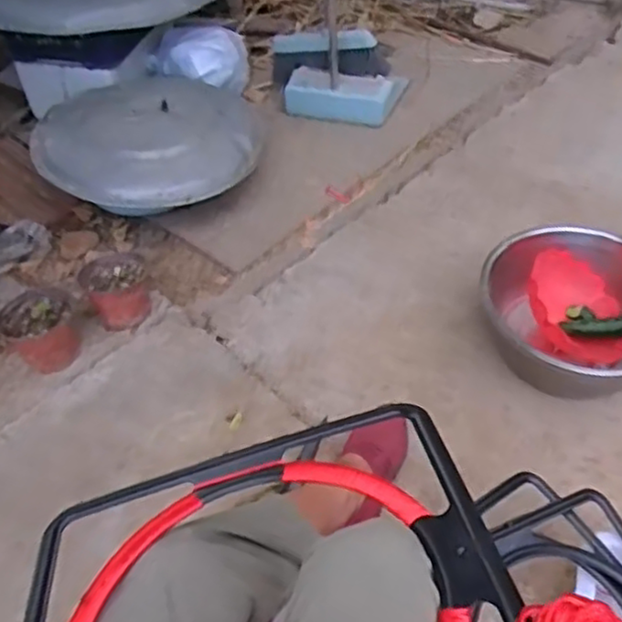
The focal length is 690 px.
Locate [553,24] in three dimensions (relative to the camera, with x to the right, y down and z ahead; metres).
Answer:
(0.718, -0.849, 1.998)

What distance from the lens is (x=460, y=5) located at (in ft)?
6.55

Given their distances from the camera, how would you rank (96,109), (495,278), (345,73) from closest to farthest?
(495,278)
(96,109)
(345,73)

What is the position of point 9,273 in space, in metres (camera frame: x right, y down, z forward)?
(-0.588, -0.073, 1.381)

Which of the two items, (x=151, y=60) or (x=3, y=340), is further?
(x=151, y=60)

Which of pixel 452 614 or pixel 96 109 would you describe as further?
pixel 96 109

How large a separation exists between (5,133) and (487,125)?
3.843 feet

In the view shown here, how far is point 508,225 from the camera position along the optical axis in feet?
4.47

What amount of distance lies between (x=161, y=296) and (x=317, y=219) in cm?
35.0

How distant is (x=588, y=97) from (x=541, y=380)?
886mm

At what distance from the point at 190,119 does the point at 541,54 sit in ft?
3.46

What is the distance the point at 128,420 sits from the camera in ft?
3.53

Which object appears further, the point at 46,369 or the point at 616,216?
the point at 616,216

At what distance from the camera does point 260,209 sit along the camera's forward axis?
143.8cm

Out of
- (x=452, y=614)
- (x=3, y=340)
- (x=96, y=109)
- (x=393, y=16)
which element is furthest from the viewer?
(x=393, y=16)

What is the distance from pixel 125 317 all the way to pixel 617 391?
0.82m

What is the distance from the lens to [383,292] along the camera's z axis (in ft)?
4.02

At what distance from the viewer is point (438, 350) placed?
1.12m

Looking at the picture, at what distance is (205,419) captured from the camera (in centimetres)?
107.3

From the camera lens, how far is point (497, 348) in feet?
3.68

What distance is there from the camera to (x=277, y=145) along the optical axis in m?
1.55

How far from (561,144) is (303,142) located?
0.57m

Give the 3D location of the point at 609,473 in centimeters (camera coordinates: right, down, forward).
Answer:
(43.2, 23.5, 97.6)
